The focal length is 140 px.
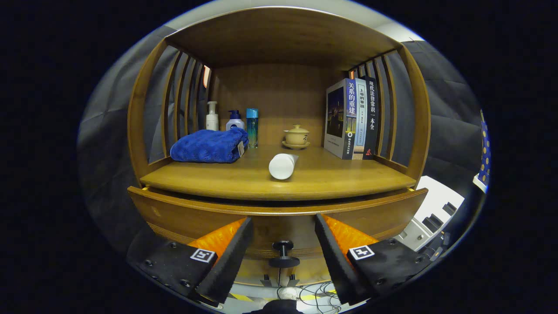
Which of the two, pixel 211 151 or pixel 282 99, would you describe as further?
pixel 282 99

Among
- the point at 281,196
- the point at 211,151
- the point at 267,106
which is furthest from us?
the point at 267,106

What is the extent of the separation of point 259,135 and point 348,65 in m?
0.476

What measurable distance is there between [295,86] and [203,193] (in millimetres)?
510

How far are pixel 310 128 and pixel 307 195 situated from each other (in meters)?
0.403

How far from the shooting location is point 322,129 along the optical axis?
0.526m

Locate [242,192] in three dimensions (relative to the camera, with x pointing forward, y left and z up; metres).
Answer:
(0.178, 0.053, -0.045)

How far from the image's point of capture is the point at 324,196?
0.182m

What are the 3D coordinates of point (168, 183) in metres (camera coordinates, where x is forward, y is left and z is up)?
(0.181, 0.191, -0.040)

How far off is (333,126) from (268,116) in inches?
9.47

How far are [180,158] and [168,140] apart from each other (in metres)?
0.079

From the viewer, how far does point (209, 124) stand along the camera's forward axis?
1.482 ft

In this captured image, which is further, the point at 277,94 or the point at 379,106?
the point at 277,94

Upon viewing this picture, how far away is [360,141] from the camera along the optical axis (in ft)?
1.088

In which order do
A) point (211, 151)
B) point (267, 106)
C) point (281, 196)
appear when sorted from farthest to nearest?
point (267, 106) → point (211, 151) → point (281, 196)

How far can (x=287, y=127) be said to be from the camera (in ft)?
1.705

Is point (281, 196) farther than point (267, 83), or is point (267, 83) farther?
point (267, 83)

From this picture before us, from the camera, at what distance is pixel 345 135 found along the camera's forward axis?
328mm

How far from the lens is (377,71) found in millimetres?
278

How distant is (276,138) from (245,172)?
310mm

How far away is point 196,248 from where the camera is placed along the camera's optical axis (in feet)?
0.219

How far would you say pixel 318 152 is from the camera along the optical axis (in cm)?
42.9

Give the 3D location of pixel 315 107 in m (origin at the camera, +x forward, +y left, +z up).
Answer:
(0.498, -0.125, 0.244)
